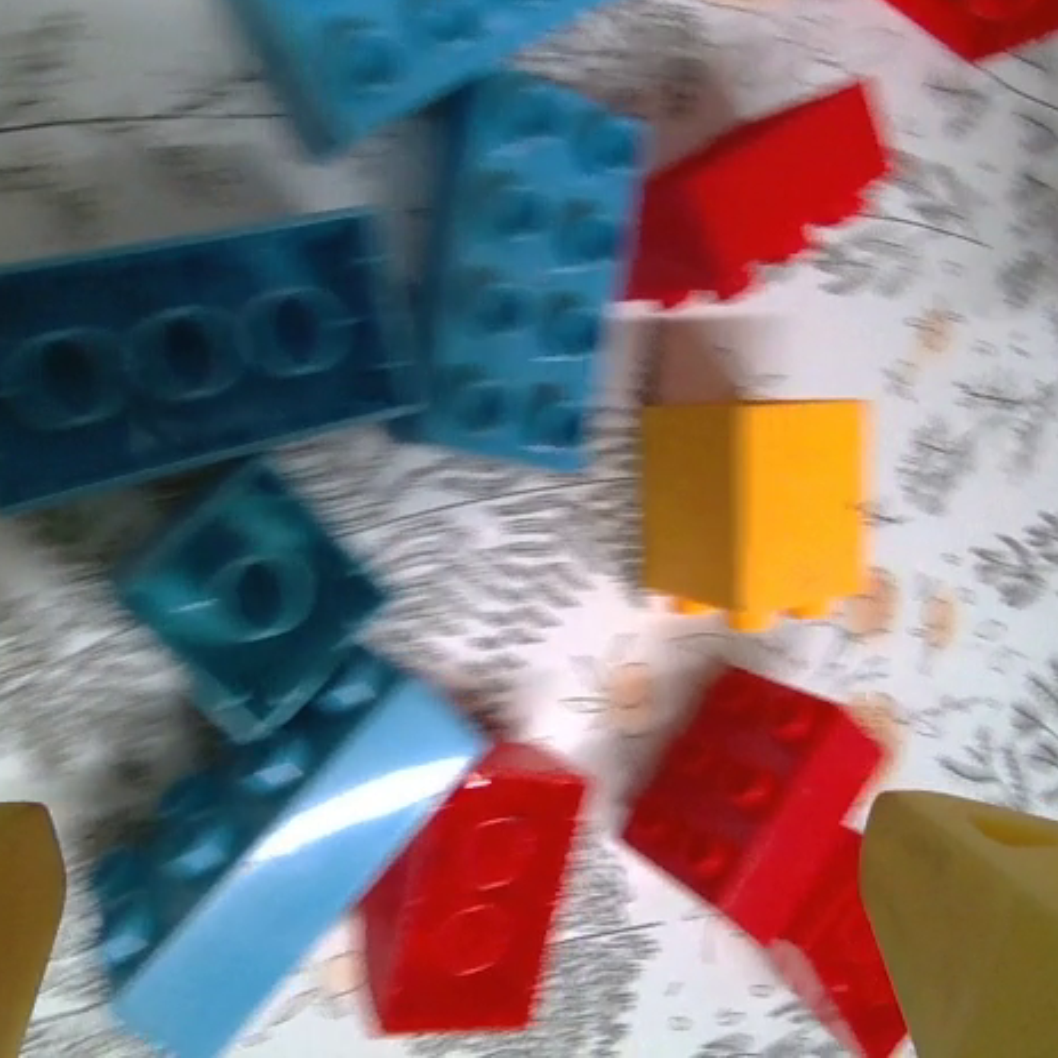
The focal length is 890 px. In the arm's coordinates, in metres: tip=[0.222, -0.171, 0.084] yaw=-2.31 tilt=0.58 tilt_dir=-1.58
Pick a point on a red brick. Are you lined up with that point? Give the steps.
Red brick: pixel (471, 887)
Going straight down, the gripper lands at: (331, 723)
Gap right in the picture ≈ 0.027 m
Gap up in the picture ≈ -0.036 m
Picture right, in the arm's axes = (cos(yaw), sin(yaw)) = (cos(-2.31), sin(-2.31)) = (-0.674, -0.739)
Picture up, in the arm's axes = (-sin(yaw), cos(yaw)) = (0.739, -0.674)
Move = gap right × picture right + gap up × picture up = 0.027 × (-0.674, -0.739) + (-0.036) × (0.739, -0.674) = (-0.045, 0.004) m
New position = tip + move = (0.222, -0.171) + (-0.045, 0.004) = (0.177, -0.167) m
Length of the move = √((-0.045)² + 0.004²) = 0.045 m
Lined up (within 0.02 m)? 0.045 ≥ 0.02, so no
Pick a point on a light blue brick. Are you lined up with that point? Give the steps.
Light blue brick: pixel (277, 842)
Going straight down, the gripper lands at: (331, 723)
Gap right in the picture ≈ -0.009 m
Gap up in the picture ≈ -0.016 m
Picture right, in the arm's axes = (cos(yaw), sin(yaw)) = (cos(-2.31), sin(-2.31)) = (-0.674, -0.739)
Picture up, in the arm's axes = (-sin(yaw), cos(yaw)) = (0.739, -0.674)
Move = gap right × picture right + gap up × picture up = -0.009 × (-0.674, -0.739) + (-0.016) × (0.739, -0.674) = (-0.006, 0.017) m
New position = tip + move = (0.222, -0.171) + (-0.006, 0.017) = (0.216, -0.154) m
Length of the move = √((-0.006)² + 0.017²) = 0.018 m
Lined up (within 0.02 m)? 0.018 < 0.02, so yes
